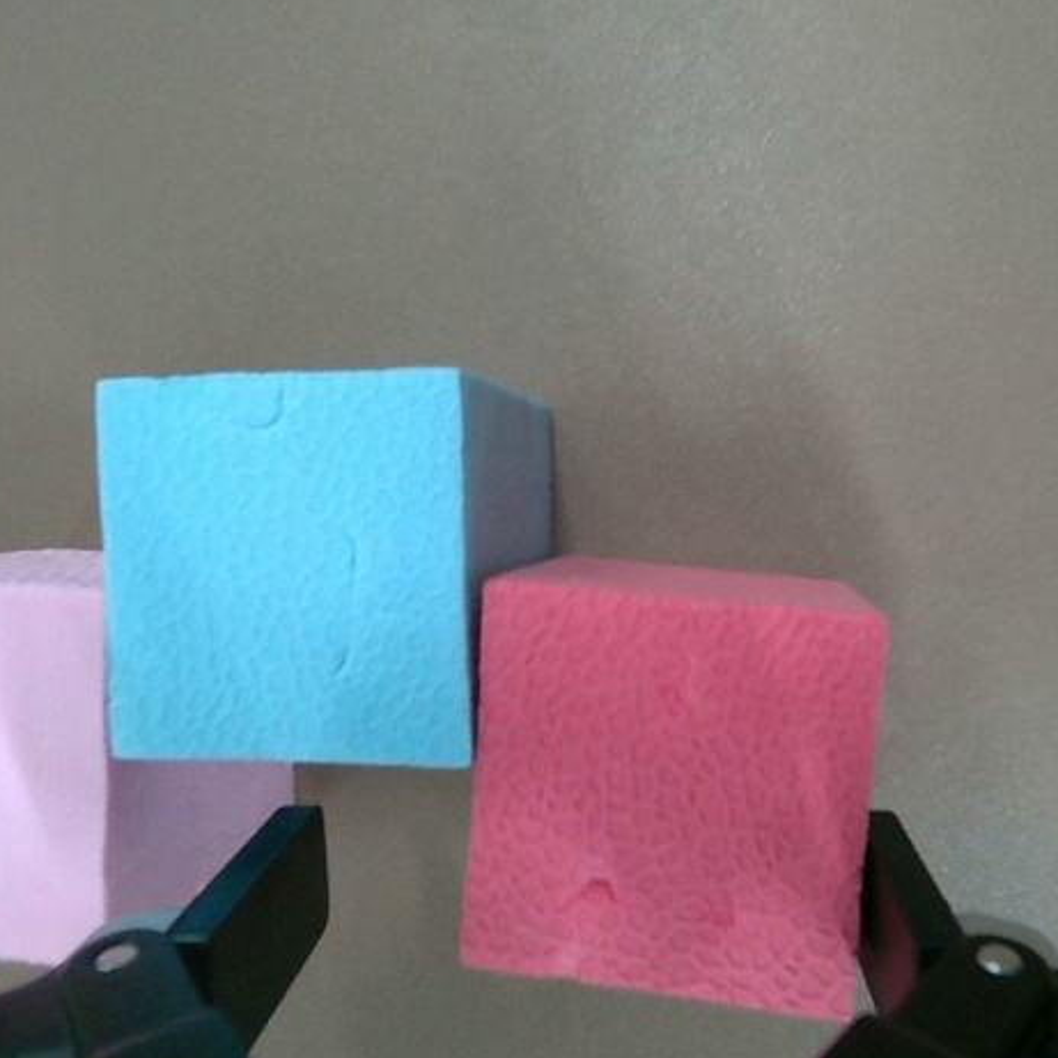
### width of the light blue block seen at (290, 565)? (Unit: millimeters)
Looks like 64 millimeters.

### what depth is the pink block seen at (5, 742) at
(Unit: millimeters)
Estimated at 144 millimeters.

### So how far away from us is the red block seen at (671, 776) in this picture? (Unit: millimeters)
131 millimeters or so.

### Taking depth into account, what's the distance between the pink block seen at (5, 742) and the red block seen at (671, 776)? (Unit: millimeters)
Close to 109 millimeters.

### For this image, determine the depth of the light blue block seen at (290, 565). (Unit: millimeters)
Somewhere near 134 millimeters.

